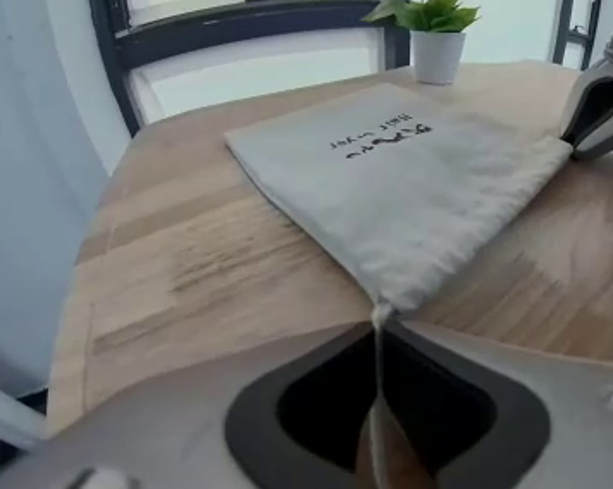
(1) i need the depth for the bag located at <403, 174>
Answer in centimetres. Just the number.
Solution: 18
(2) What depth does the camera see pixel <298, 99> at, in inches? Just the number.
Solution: 15
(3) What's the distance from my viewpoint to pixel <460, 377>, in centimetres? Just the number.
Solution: 6
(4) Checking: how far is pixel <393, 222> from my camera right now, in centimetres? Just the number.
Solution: 15
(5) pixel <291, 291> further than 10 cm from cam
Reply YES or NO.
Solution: YES
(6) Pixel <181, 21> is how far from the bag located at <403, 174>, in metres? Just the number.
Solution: 0.75
